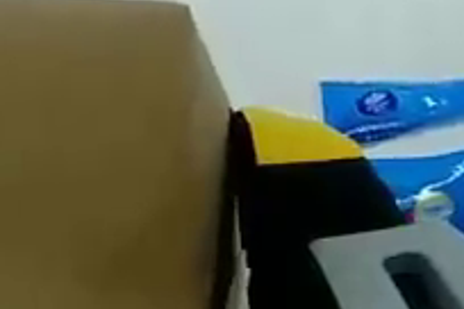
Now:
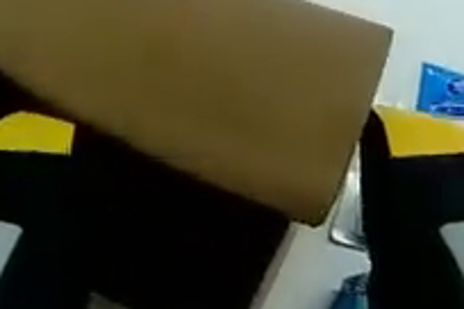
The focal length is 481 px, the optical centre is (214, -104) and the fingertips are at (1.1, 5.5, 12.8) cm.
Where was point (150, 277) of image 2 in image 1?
out of view
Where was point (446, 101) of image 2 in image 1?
[361, 125]
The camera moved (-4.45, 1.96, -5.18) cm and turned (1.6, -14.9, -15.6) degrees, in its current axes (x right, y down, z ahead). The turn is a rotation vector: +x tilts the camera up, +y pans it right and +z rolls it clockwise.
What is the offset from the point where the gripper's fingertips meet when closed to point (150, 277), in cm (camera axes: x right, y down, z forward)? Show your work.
In image 1: out of view, so can't triangulate
Depth by eye ≈ 12.5 cm
Right of the camera ≈ -2.2 cm
Down from the camera ≈ 13.1 cm
Offset = (right, down, depth) - fingertips = (-2.2, 13.1, 12.5) - (1.1, 5.5, 12.8) = (-3.3, 7.6, -0.3) cm
If I closed now, would that point be between the fingertips? no
